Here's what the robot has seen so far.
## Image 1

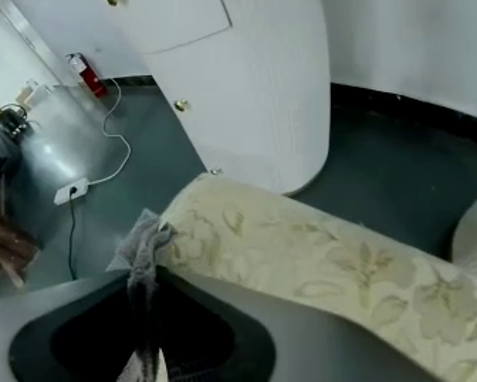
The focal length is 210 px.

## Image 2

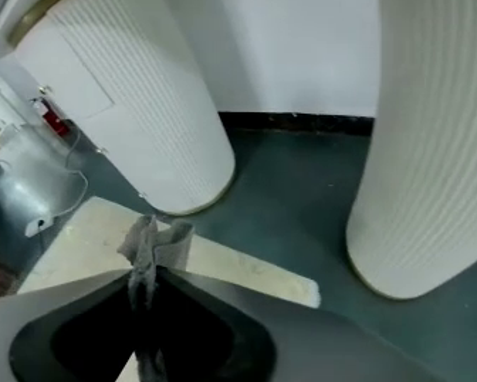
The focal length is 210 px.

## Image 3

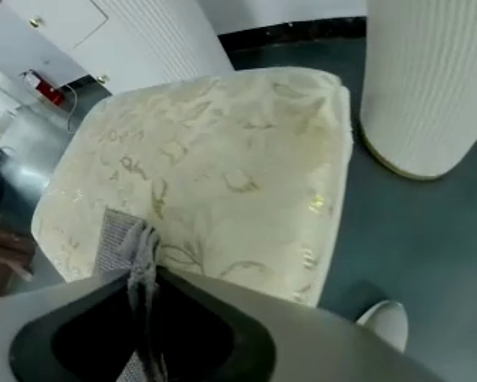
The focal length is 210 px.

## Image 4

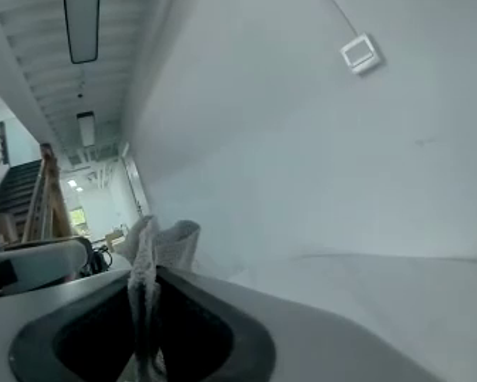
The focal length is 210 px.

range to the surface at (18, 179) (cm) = 227.1
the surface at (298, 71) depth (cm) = 75.6
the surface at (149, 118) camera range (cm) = 190.3
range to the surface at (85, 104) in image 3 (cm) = 117.1
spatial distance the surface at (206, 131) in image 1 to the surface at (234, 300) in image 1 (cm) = 39.4
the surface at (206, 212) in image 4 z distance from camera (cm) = 162.8
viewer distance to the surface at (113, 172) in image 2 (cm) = 101.6
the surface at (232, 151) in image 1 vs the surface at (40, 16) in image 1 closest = surface at (232, 151) in image 1
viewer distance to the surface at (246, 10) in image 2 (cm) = 55.0
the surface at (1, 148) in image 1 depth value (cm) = 107.0
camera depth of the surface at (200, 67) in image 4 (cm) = 114.2
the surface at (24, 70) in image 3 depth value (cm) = 108.4
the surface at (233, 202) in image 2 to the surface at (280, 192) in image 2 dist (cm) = 16.0
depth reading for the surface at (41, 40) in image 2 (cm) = 21.9
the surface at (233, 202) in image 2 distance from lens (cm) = 77.3
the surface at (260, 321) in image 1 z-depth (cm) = 7.3
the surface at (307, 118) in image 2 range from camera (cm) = 84.3
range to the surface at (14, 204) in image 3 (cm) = 103.6
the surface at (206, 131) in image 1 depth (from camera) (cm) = 43.6
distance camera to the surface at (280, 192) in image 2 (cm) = 76.1
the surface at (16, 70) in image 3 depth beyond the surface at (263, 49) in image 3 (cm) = 26.2
